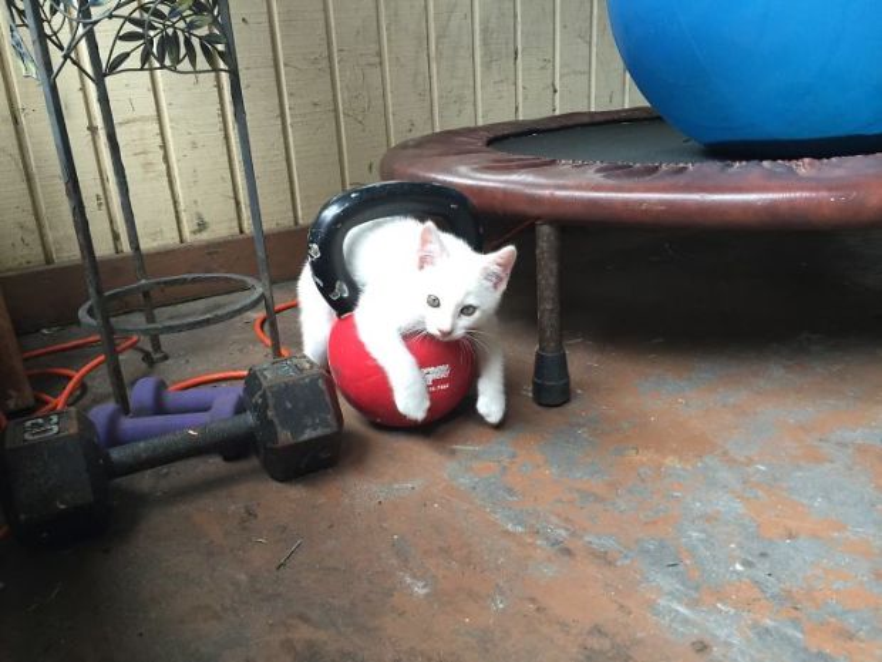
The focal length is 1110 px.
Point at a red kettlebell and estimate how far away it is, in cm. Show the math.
Location: (344, 299)
Edge pixels: (376, 185), (401, 424)
Size in the image = √((401 - 376)² + (424 - 185)²) = 240 px
Actual size ≈ 25.9 cm
Distance from the camera = focal length · actual size / size in the image = 1110 · 25.9 / 240 = 119.8 cm
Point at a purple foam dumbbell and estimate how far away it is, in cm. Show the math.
Location: (158, 423)
Edge pixels: (96, 429), (241, 409)
Size in the image = √((241 - 96)² + (429 - 409)²) = 146 px
Actual size ≈ 15.6 cm
Distance from the camera = focal length · actual size / size in the image = 1110 · 15.6 / 146 = 118.6 cm
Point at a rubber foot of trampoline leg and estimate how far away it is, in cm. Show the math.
Location: (551, 379)
Edge pixels: (551, 353), (551, 406)
Size in the image = 406 - 353 = 53 px
Actual size ≈ 6.0 cm
Distance from the camera = focal length · actual size / size in the image = 1110 · 6.0 / 53 = 125.7 cm
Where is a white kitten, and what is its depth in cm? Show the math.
Location: (417, 302)
Edge pixels: (306, 265), (500, 345)
Size in the image = √((500 - 306)² + (345 - 265)²) = 210 px
Actual size ≈ 22.0 cm
Distance from the camera = focal length · actual size / size in the image = 1110 · 22.0 / 210 = 116.3 cm
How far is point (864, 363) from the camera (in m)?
1.36
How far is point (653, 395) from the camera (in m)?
1.31
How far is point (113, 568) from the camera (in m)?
1.03
